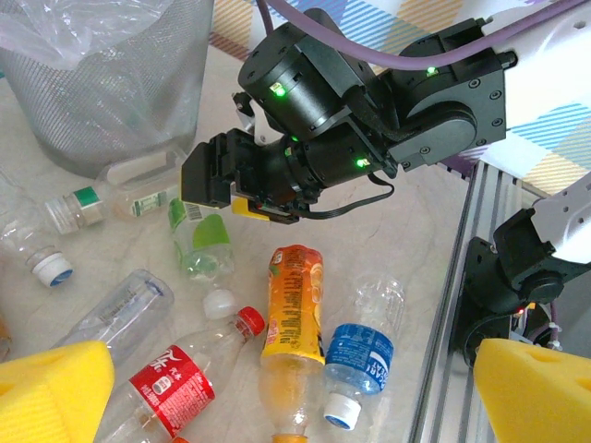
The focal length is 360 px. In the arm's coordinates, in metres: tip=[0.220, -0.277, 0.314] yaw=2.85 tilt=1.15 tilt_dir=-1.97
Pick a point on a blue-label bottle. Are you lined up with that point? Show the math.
Blue-label bottle: at (359, 354)
Going straight down, the gripper lands: below the picture
Error right in the picture: about 0.121 m
Error up in the picture: about 0.088 m
Picture right, in the arm's axes = (cos(yaw), sin(yaw)) = (cos(2.85), sin(2.85)) = (-0.958, 0.287)
Picture up, in the arm's axes = (-sin(yaw), cos(yaw)) = (-0.287, -0.958)
Move = error right * picture right + error up * picture up = 0.121 * (-0.958, 0.287) + 0.088 * (-0.287, -0.958) = (-0.141, -0.050) m
Target = tip + move = (0.220, -0.277) + (-0.141, -0.050) = (0.079, -0.327) m
Distance to move = sqrt((-0.141)^2 + (-0.050)^2) = 0.150 m
Lined up (within 0.02 m)? 0.150 >= 0.02, so no
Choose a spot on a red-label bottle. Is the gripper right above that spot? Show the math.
Red-label bottle: at (167, 389)
Going straight down, the gripper lands: below the picture
Error right in the picture: about -0.048 m
Error up in the picture: about 0.048 m
Picture right, in the arm's axes = (cos(yaw), sin(yaw)) = (cos(2.85), sin(2.85)) = (-0.958, 0.287)
Picture up, in the arm's axes = (-sin(yaw), cos(yaw)) = (-0.287, -0.958)
Move = error right * picture right + error up * picture up = -0.048 * (-0.958, 0.287) + 0.048 * (-0.287, -0.958) = (0.032, -0.060) m
Target = tip + move = (0.220, -0.277) + (0.032, -0.060) = (0.252, -0.337) m
Distance to move = sqrt(0.032^2 + (-0.060)^2) = 0.068 m
Lined up (within 0.02 m)? 0.068 >= 0.02, so no
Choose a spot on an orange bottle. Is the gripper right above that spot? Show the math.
Orange bottle: at (294, 315)
Going straight down, the gripper lands: below the picture
Error right in the picture: about 0.057 m
Error up in the picture: about 0.123 m
Picture right, in the arm's axes = (cos(yaw), sin(yaw)) = (cos(2.85), sin(2.85)) = (-0.958, 0.287)
Picture up, in the arm's axes = (-sin(yaw), cos(yaw)) = (-0.287, -0.958)
Move = error right * picture right + error up * picture up = 0.057 * (-0.958, 0.287) + 0.123 * (-0.287, -0.958) = (-0.090, -0.101) m
Target = tip + move = (0.220, -0.277) + (-0.090, -0.101) = (0.130, -0.378) m
Distance to move = sqrt((-0.090)^2 + (-0.101)^2) = 0.135 m
Lined up (within 0.02 m)? 0.135 >= 0.02, so no
